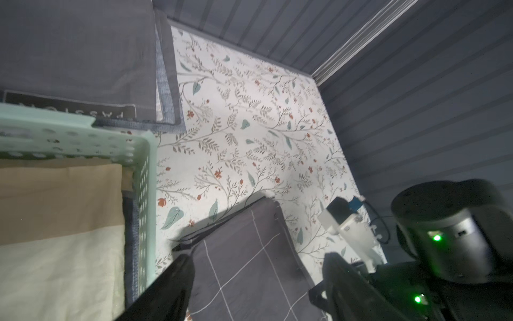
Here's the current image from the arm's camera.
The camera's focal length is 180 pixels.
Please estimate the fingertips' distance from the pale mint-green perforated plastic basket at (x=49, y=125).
Approximately 20.0cm.
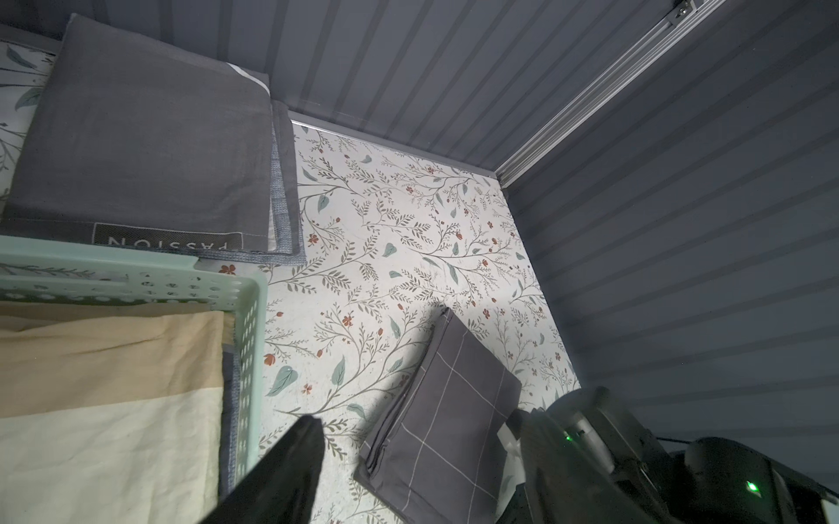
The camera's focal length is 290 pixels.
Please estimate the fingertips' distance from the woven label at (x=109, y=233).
Approximately 32.5cm.
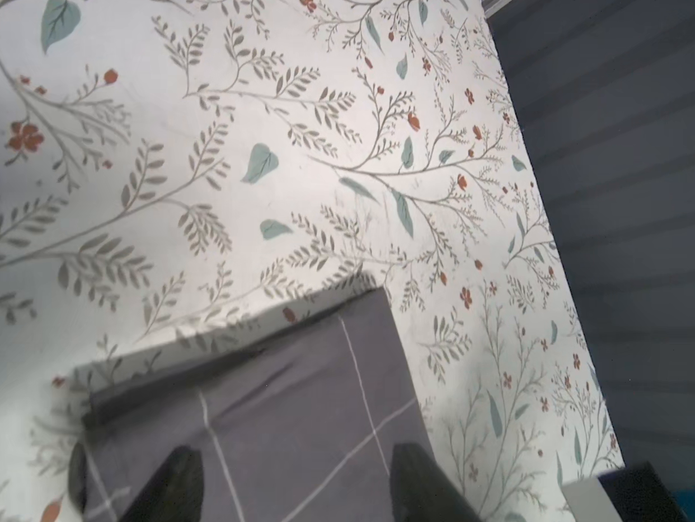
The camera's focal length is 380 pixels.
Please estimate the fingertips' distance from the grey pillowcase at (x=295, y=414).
Approximately 10.2cm.
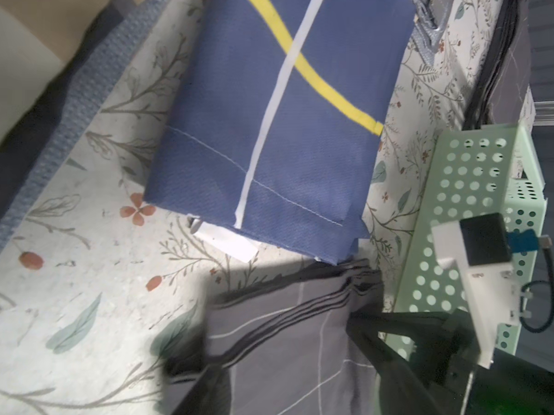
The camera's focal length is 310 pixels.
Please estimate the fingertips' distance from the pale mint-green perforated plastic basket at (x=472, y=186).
Approximately 28.6cm.
